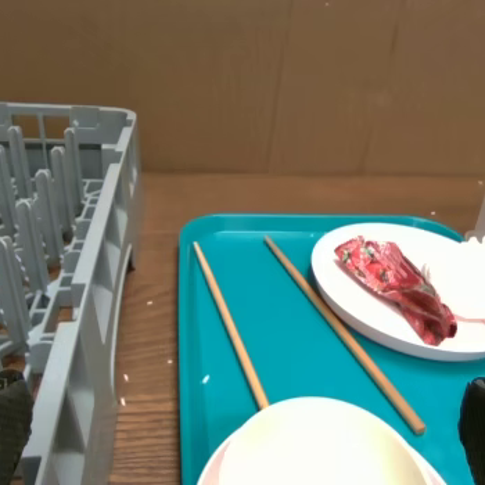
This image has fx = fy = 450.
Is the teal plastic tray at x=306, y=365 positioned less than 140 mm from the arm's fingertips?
No
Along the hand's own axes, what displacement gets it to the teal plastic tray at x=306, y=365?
Right: 42 mm / down: 154 mm / forward: 181 mm
